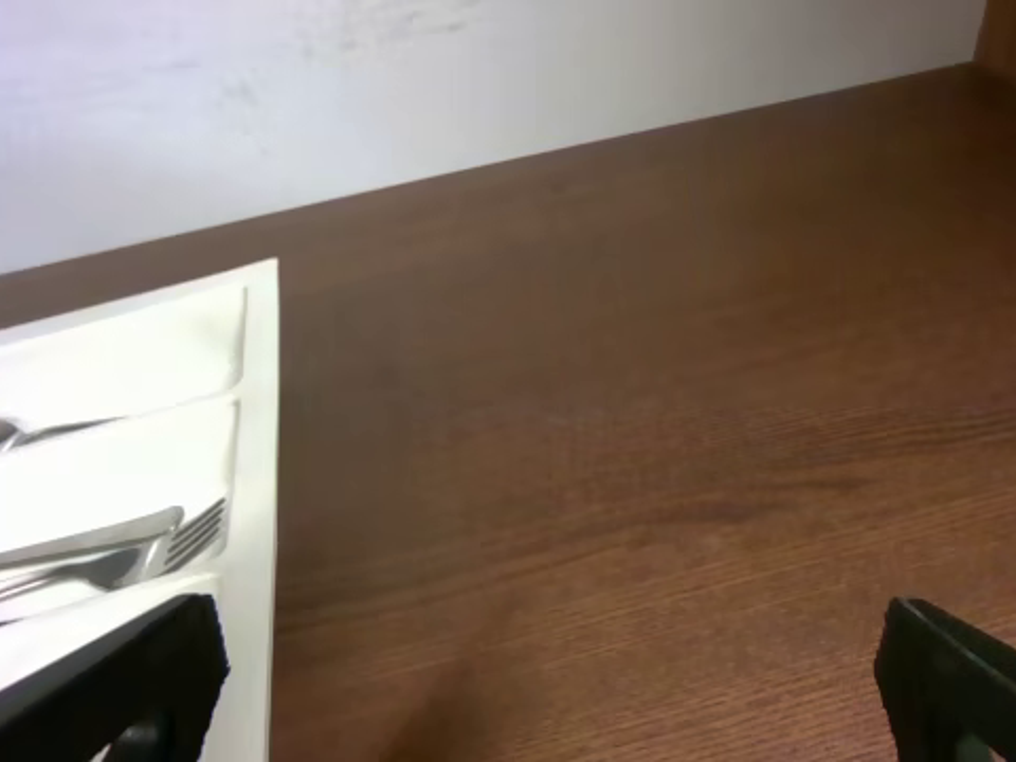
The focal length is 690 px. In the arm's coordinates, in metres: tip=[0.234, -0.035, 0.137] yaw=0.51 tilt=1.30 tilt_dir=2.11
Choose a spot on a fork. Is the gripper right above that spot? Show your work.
Fork: pixel (151, 559)
Spot straight below the gripper: below the image
Offset right in the image ~ -0.193 m
Offset up in the image ~ 0.128 m
Image right, in the arm's axes = (cos(yaw), sin(yaw)) = (cos(0.51), sin(0.51)) = (0.873, 0.488)
Image up, in the arm's axes = (-sin(yaw), cos(yaw)) = (-0.488, 0.873)
Move = offset right * image right + offset up * image up = -0.193 * (0.873, 0.488) + 0.128 * (-0.488, 0.873) = (-0.231, 0.018) m
New position = tip + move = (0.234, -0.035) + (-0.231, 0.018) = (0.003, -0.017) m
Length of the move = sqrt((-0.231)**2 + 0.018**2) = 0.232 m
Lined up (within 0.02 m)? 0.232 >= 0.02, so no
